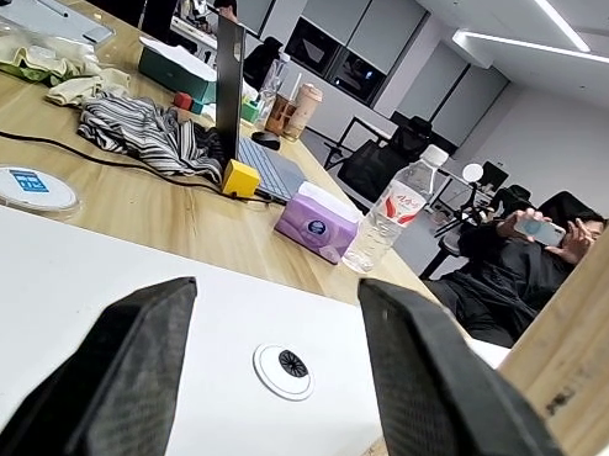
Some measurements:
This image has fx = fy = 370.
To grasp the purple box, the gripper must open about 4.6 in.
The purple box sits 23.3 in from the camera.
